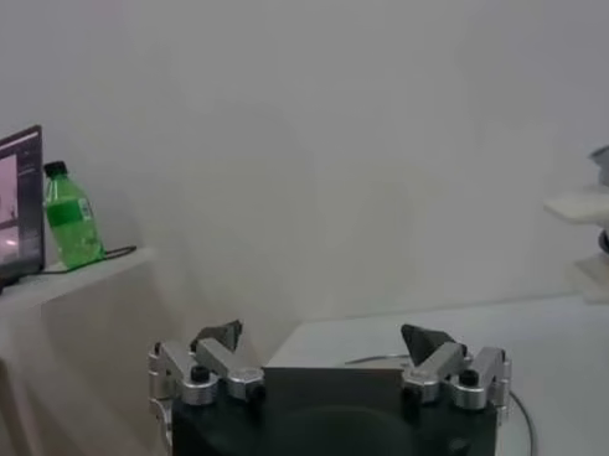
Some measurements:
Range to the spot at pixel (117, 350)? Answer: roughly 96.8 centimetres
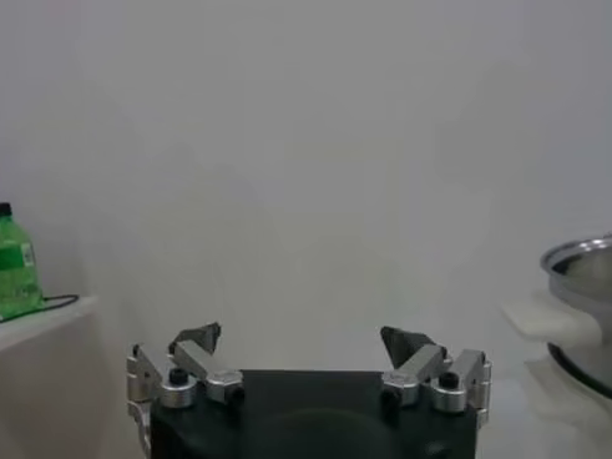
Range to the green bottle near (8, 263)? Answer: roughly 56.2 centimetres
